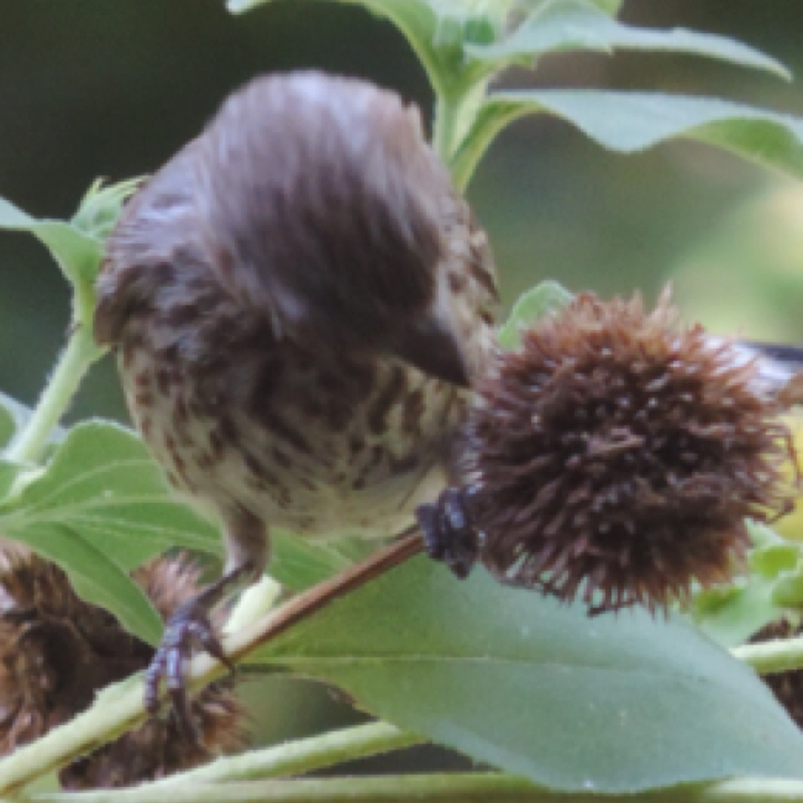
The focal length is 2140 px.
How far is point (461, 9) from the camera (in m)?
0.372
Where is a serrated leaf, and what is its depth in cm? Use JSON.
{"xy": [134, 507], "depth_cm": 36.4}
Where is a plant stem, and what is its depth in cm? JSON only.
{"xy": [130, 693], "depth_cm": 31.3}
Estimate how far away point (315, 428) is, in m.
0.371
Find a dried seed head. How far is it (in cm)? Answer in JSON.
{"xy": [620, 456], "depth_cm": 28.4}
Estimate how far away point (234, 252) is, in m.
0.349
